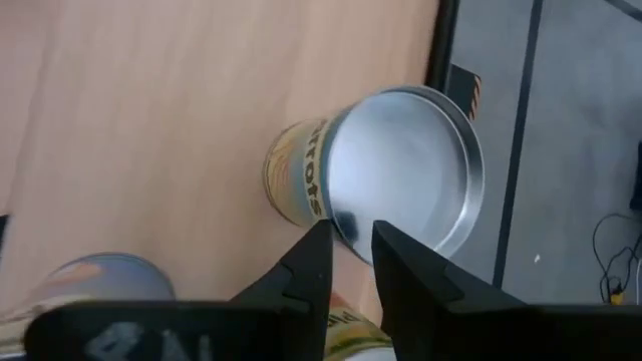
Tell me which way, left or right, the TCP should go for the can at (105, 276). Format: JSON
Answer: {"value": "left"}
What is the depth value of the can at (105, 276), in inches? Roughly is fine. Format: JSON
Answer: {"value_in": 5}
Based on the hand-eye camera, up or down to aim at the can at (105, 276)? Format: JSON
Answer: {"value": "down"}
